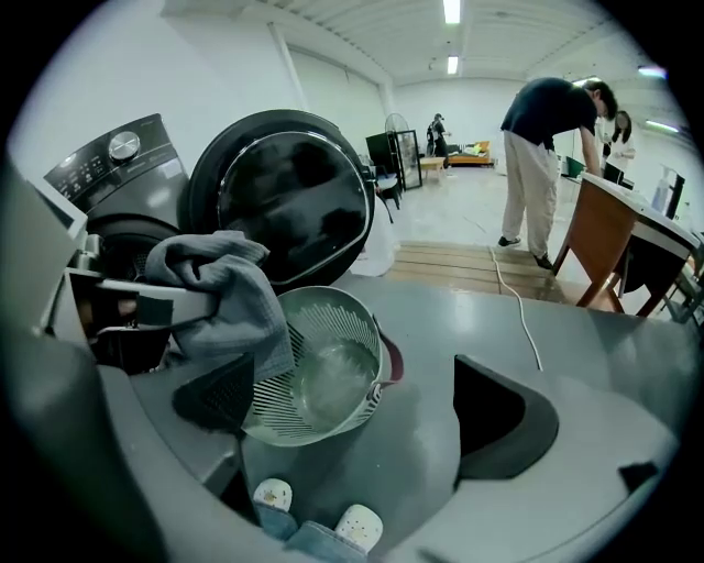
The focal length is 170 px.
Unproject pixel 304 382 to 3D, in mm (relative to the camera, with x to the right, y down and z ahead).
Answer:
(-160, 351, 506)

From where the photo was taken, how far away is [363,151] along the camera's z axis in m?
2.643

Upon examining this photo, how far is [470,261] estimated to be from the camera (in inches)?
34.50

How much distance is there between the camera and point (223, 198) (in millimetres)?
239

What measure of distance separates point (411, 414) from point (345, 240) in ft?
1.627

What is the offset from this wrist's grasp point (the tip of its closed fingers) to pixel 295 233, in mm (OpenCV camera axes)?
(-111, -152, 230)

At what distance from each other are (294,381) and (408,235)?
1.584 m

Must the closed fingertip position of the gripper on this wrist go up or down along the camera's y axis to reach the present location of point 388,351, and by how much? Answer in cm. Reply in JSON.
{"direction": "down", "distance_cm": 7.7}

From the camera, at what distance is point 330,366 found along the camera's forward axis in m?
0.532

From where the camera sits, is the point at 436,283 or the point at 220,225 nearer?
the point at 220,225

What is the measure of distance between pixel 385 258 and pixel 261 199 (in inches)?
29.55

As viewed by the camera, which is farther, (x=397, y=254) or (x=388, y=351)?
(x=397, y=254)

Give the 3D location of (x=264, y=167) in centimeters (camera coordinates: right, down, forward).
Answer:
(-16.4, -21.3, 25.9)

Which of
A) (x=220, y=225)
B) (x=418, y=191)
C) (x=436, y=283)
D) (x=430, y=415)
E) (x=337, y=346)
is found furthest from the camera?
(x=418, y=191)

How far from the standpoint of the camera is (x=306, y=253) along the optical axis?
364mm

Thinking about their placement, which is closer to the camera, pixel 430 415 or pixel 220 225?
pixel 220 225

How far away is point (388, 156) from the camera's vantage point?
225.2cm

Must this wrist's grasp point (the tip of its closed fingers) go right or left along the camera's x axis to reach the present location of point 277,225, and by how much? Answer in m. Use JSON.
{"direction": "left", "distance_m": 0.141}

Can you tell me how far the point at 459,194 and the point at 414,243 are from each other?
199.8 cm

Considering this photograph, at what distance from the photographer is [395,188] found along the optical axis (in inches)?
82.32

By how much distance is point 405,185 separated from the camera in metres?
2.739

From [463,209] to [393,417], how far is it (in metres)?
2.340

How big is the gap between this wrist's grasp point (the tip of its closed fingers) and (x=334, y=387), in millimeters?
475

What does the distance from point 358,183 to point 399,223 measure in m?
1.677

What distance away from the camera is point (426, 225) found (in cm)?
168.3

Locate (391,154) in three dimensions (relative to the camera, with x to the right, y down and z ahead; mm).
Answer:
(632, -1983, 2219)

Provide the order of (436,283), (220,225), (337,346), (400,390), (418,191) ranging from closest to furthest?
(220,225), (400,390), (337,346), (436,283), (418,191)
